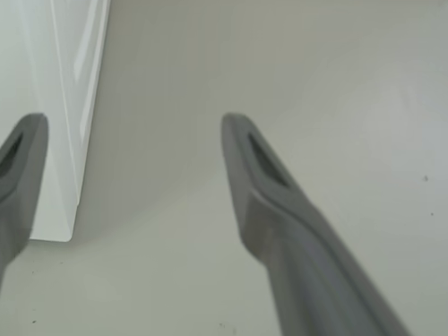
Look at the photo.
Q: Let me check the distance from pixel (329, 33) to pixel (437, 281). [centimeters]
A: roughly 40.6 cm
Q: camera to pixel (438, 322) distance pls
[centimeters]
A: 53.3 cm or so.
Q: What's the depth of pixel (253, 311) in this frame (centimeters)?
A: Somewhere near 50.3 cm.
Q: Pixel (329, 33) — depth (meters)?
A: 0.766 m.
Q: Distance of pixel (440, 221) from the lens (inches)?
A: 23.7 in from the camera.
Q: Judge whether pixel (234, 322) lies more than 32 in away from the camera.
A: No.
